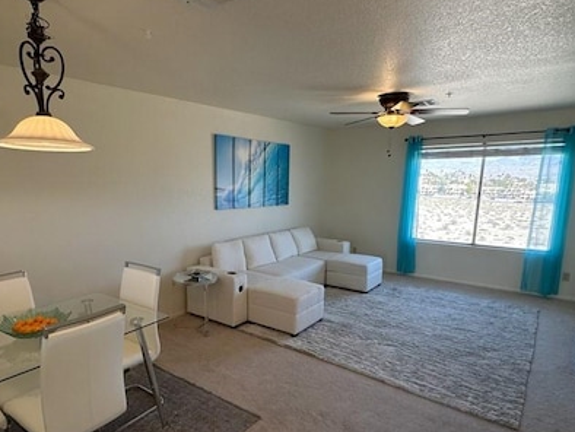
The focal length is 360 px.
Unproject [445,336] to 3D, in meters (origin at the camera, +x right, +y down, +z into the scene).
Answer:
(1.54, 1.24, 3.85)

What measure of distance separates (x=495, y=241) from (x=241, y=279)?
3.88 metres

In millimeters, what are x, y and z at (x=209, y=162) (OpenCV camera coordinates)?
(-981, -627, 4359)

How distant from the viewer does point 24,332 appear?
1.72 meters

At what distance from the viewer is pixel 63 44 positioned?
7.22 ft

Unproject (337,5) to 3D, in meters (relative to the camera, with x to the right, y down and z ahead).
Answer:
(0.22, -1.01, 1.93)

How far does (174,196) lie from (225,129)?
1.17 metres

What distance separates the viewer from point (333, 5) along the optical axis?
1924 mm

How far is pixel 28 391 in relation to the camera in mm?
1645

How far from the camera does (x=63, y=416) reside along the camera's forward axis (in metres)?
1.40

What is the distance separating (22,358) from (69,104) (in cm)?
214

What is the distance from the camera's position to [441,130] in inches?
231

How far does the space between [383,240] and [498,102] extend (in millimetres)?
2569

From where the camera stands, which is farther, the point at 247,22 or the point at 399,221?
the point at 399,221

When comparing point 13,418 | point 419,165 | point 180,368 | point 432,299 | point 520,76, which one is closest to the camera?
point 13,418

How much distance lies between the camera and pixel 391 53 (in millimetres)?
2691

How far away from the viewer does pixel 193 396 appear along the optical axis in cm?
249

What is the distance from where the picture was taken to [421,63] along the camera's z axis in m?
2.96

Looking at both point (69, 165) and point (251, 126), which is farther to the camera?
point (251, 126)

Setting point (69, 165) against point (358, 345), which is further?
point (358, 345)

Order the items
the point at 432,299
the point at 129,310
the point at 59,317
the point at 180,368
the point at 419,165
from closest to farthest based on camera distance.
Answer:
the point at 59,317
the point at 129,310
the point at 180,368
the point at 432,299
the point at 419,165

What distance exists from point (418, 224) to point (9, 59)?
5.61 meters

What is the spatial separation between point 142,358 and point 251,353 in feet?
4.12
